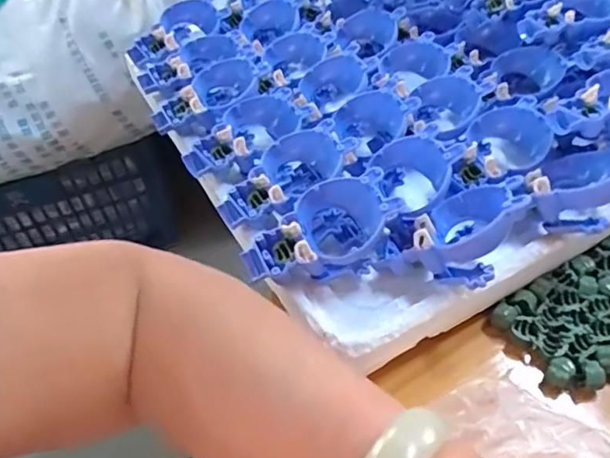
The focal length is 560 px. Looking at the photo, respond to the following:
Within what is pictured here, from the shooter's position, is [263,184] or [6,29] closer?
[263,184]

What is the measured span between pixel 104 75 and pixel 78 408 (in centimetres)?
77.9

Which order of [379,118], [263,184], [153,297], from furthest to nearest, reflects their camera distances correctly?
[379,118] > [263,184] > [153,297]

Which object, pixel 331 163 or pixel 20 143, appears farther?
pixel 20 143

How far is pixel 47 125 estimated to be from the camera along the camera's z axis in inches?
37.12

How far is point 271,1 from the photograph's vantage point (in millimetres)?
543

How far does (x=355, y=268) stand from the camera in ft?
1.17

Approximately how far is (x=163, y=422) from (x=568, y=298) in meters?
0.27

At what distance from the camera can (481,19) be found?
0.50 m

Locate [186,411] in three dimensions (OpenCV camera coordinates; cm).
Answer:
(-5.3, 8.1, 25.3)

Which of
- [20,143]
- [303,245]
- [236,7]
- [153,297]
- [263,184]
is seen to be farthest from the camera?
[20,143]

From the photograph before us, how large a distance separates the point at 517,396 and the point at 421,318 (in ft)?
0.24

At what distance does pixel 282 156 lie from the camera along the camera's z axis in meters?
0.41

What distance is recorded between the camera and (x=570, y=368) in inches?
13.21

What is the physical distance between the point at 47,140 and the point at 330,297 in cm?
76.6

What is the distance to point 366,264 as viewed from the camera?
357 mm

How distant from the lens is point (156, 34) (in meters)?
0.53

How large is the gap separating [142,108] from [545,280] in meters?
0.75

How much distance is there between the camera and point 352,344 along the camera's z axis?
31.7cm

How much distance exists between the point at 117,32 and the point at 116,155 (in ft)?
1.14

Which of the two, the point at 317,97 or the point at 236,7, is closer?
the point at 317,97

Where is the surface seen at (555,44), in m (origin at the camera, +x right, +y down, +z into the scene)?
(0.214, -0.157, 0.465)

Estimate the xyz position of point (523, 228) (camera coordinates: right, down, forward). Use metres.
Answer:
(0.151, 0.000, 0.381)
